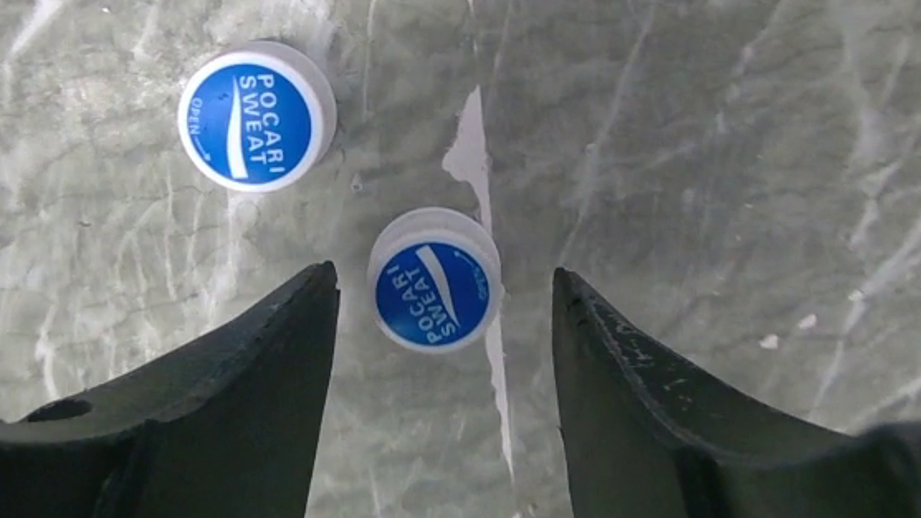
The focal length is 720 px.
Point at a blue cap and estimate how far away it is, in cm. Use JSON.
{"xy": [434, 282], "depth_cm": 15.4}
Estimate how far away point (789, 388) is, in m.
0.186
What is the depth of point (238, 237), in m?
0.165
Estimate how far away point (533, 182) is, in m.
0.165
